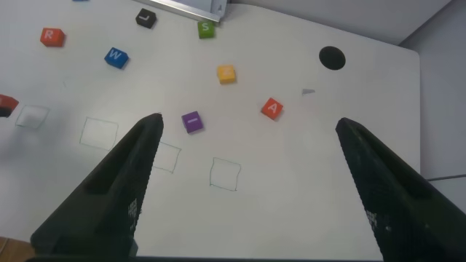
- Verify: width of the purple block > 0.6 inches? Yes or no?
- Yes.
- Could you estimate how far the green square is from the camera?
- 18.6 inches.
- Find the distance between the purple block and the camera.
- 16.4 inches.
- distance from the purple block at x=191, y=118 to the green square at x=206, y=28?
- 7.6 inches.
